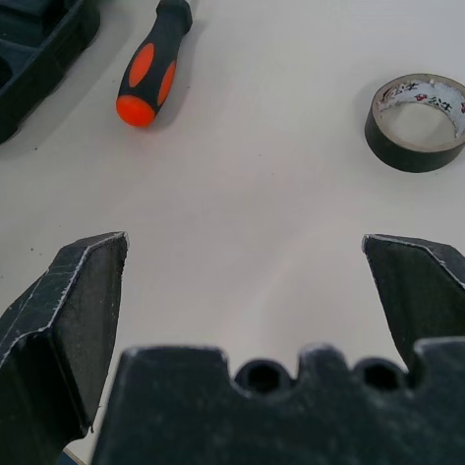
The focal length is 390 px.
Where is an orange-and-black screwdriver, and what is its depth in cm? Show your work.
Location: (148, 78)
Edges: (135, 53), (174, 69)
Size in the image = √((174 - 135)² + (69 - 53)²) = 42 px
Actual size ≈ 2.4 cm
Depth = focal length × actual size / size in the image = 390 × 2.4 / 42 = 22.3 cm
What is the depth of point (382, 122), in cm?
20.7
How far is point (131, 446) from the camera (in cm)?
4.1
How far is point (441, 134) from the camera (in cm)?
21.0
